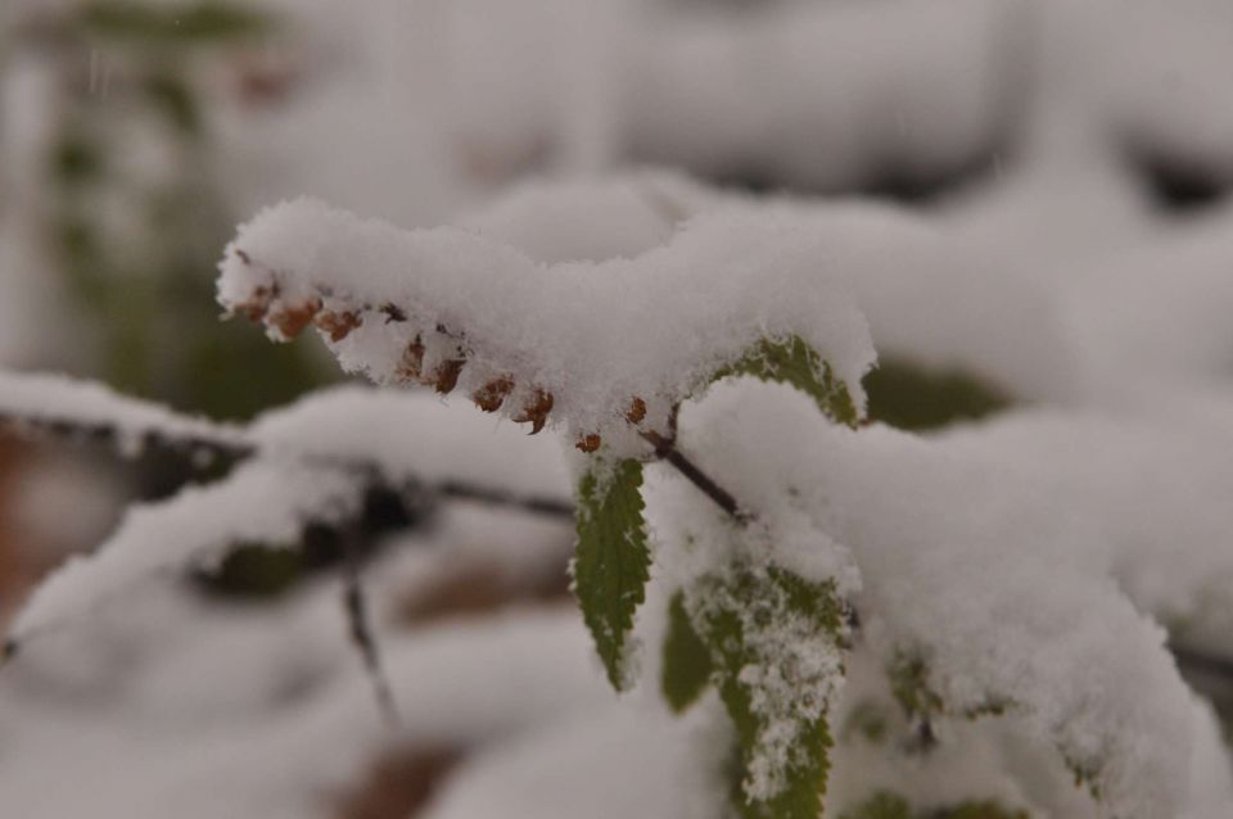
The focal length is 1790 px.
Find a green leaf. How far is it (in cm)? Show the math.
Position in the image: (612, 559)
Endpoints: (617, 689), (622, 461)
Span in the image = √((622 − 617)² + (689 − 461)²) = 228 px
Physical span ≈ 3.9 cm
Depth = focal length × physical span / span in the image = 1790 × 3.9 / 228 = 30.6 cm
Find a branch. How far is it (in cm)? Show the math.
Position in the image: (364, 624)
Endpoints: (343, 532), (389, 727)
Span in the image = √((389 − 343)² + (727 − 532)²) = 200 px
Physical span ≈ 4.6 cm
Depth = focal length × physical span / span in the image = 1790 × 4.6 / 200 = 41.2 cm
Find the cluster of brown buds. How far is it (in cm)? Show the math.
Position in the image: (415, 352)
Endpoints: (238, 256), (635, 425)
Span in the image = √((635 − 238)² + (425 − 256)²) = 431 px
Physical span ≈ 6.6 cm
Depth = focal length × physical span / span in the image = 1790 × 6.6 / 431 = 27.4 cm
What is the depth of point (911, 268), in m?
0.502
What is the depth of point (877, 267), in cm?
49.5
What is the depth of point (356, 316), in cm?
27.3
